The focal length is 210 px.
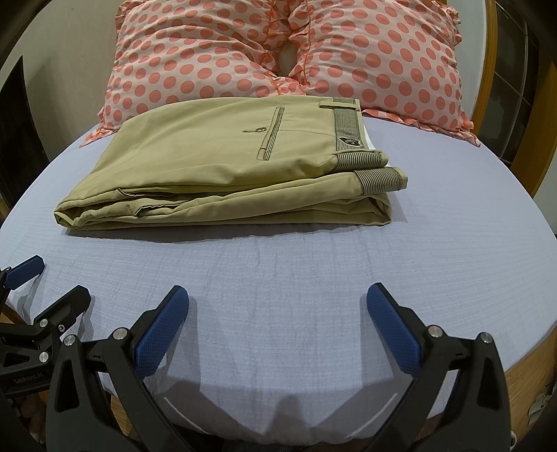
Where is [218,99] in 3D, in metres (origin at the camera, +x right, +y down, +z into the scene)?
(-0.083, -0.179, 0.254)

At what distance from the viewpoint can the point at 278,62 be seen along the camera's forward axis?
0.41 meters

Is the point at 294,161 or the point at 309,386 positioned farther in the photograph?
the point at 294,161

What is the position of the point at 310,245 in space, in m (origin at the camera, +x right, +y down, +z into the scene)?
(0.021, 0.012, 0.137)

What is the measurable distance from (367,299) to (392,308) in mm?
27

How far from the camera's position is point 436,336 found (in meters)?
0.06

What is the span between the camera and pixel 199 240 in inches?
5.57

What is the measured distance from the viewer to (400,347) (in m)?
0.07

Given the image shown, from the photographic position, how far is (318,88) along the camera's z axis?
0.33m

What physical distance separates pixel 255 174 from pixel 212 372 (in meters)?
0.12

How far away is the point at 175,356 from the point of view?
0.291 feet

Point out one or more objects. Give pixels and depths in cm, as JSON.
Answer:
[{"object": "sheet", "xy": [313, 278], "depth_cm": 12.2}]

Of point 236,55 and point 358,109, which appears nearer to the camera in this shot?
point 358,109

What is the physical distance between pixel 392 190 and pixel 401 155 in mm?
138

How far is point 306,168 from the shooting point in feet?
0.43

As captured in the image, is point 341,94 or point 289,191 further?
point 341,94

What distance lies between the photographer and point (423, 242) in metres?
0.14

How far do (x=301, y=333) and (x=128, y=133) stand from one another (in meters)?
0.31
